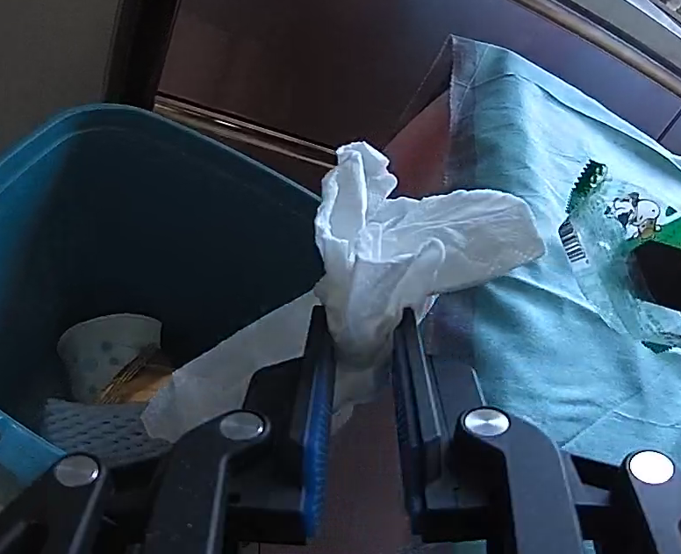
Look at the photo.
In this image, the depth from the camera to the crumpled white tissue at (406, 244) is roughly 12.8 centimeters.
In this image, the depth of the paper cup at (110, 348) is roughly 34.7 centimeters.
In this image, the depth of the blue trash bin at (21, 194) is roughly 24.1 centimeters.
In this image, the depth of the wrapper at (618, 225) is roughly 15.0 centimeters.
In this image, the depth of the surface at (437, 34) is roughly 59.0 centimeters.
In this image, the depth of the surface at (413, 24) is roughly 57.9 centimeters.
